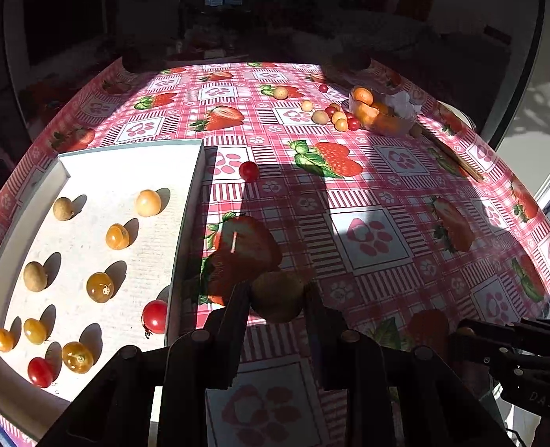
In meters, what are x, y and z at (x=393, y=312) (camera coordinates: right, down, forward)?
(0.093, 0.069, 0.165)

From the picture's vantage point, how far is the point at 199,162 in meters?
0.215

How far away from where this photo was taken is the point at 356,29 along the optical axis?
1722mm

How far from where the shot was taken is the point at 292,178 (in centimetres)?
25.5

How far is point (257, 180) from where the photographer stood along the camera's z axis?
0.814ft

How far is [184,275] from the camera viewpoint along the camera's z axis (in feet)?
0.552

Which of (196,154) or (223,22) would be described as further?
(223,22)

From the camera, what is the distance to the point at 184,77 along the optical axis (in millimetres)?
476

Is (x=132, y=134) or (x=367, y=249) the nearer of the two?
(x=367, y=249)

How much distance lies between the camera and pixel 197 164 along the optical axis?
206mm

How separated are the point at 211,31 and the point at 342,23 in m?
1.321

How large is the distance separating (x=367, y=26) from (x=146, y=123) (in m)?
2.342

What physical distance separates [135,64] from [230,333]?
3490 mm

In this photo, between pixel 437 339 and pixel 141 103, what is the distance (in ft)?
1.823

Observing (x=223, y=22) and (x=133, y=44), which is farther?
(x=133, y=44)

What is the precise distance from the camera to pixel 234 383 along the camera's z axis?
0.126m

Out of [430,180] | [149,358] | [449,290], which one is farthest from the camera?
[430,180]

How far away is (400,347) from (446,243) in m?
0.135

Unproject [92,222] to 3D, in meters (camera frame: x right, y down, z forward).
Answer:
(-0.178, -0.002, 0.189)

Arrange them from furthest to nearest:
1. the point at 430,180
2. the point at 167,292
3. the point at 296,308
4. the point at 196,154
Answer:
the point at 430,180
the point at 196,154
the point at 167,292
the point at 296,308

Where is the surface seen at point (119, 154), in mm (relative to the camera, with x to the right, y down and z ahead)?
(-174, -79, 226)

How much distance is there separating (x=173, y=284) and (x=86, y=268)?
0.106m

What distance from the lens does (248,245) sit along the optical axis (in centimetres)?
19.6
